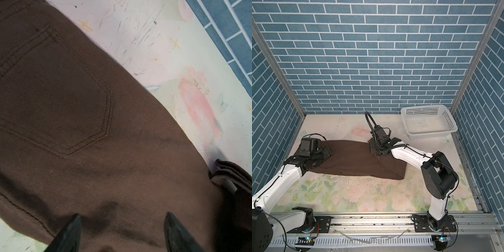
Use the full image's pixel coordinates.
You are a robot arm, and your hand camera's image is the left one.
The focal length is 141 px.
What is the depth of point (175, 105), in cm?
29.7
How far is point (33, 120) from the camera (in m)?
0.165
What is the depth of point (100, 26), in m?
0.227
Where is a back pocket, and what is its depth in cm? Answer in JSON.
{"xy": [48, 98], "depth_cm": 17.2}
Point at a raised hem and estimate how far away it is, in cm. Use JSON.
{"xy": [235, 172], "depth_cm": 30.6}
